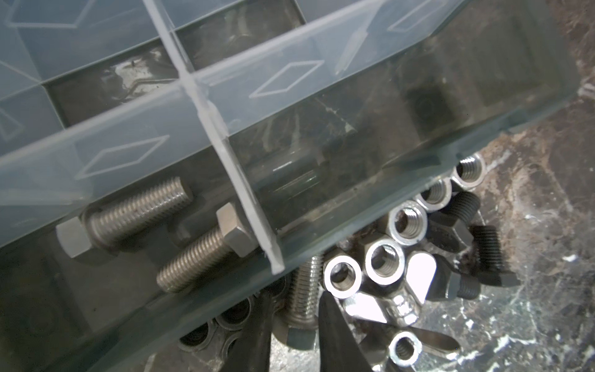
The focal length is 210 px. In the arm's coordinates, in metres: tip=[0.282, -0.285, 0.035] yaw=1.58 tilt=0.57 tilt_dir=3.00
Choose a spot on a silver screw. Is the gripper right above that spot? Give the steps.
Silver screw: pixel (304, 283)
Spot straight below the gripper: (291, 294)
Gap right in the image: about 0.007 m
Gap up in the image: about 0.006 m
Image right, in the arm's axes = (cos(yaw), sin(yaw)) = (cos(1.58), sin(1.58)) = (-0.009, 1.000)
Image up, in the arm's axes = (-sin(yaw), cos(yaw)) = (-1.000, -0.009)
Move = gap right * image right + gap up * image up = 0.007 * (-0.009, 1.000) + 0.006 * (-1.000, -0.009) = (-0.006, 0.007) m
New position = tip + move = (0.282, -0.285) + (-0.006, 0.007) = (0.276, -0.278) m
Length of the move = sqrt((-0.006)^2 + 0.007^2) = 0.009 m
Lined up (within 0.02 m)? 0.009 < 0.02, so yes
